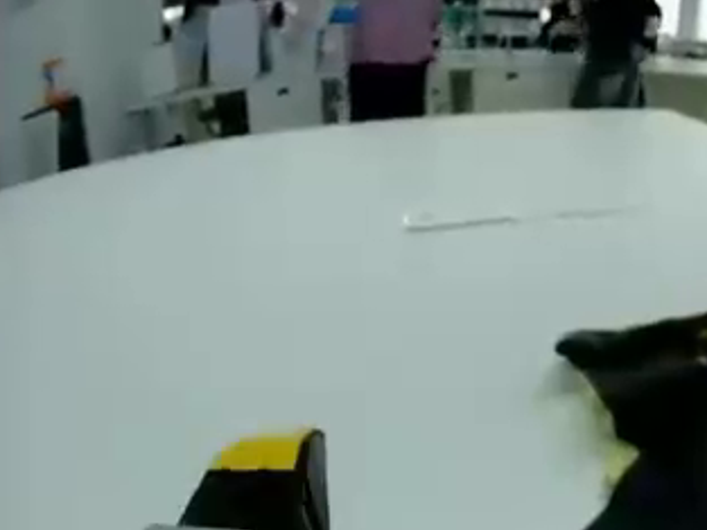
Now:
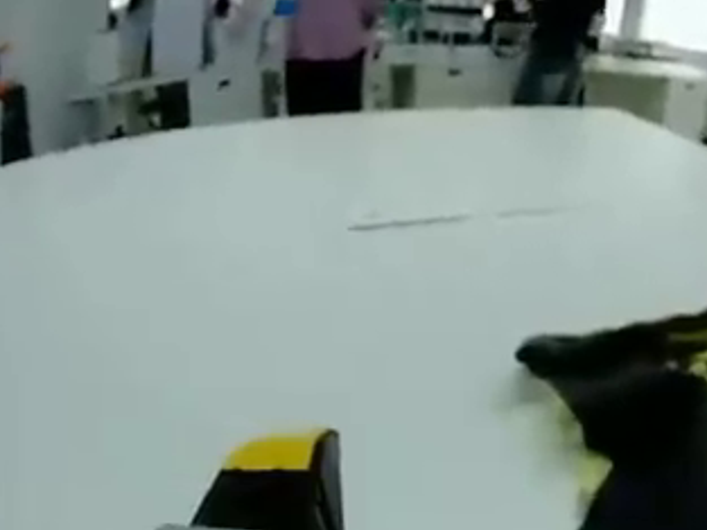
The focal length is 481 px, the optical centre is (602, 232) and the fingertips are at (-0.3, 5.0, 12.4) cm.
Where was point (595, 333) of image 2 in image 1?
[629, 328]
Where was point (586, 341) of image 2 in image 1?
[621, 336]
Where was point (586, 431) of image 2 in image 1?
[616, 421]
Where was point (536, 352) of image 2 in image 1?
[576, 346]
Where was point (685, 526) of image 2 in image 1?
[700, 516]
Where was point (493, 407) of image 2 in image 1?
[531, 397]
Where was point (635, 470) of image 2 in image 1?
[662, 459]
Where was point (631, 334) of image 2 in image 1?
[663, 330]
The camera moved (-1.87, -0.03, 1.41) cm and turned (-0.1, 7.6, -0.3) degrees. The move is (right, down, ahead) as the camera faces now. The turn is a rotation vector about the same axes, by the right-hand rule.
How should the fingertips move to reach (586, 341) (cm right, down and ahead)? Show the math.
Same point in image 1: (621, 336)
Lens distortion: small
Without the rotation = (621, 336) rotated by (0.1, -7.6, 0.3) degrees = (557, 335)
Parallax in x = 557 − 586 = -29 px
Pixels from centre = 557 − 602 = -45 px
Depth = (focal length × move right − pixels from centre × move ahead) / parallax = (481 × (-1.87) − (-45) × 1.41) / (-29) = (-899.47 − (-63.45)) / (-29) = -836.02 / (-29) = 28.8 cm
Right of the camera ≈ -1.0 cm
Down from the camera ≈ 6.7 cm
From the fingertips = (right, down, depth) − fingertips = (-1.0, 6.7, 28.8) − (-0.3, 5.0, 12.4) = (-0.7, 1.7, 16.4) cm
Is that point where the fingertips would close? no
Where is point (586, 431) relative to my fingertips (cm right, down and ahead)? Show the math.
Same point in image 1: (616, 421)
Lens distortion: too large to triangulate
Estimated depth ≈ 25.0 cm
Right of the camera ≈ -0.9 cm
Down from the camera ≈ 11.1 cm
From the fingertips = (right, down, depth) − fingertips = (-0.9, 11.1, 25.0) − (-0.3, 5.0, 12.4) = (-0.6, 6.1, 12.6) cm
Is that point where the fingertips would close? no
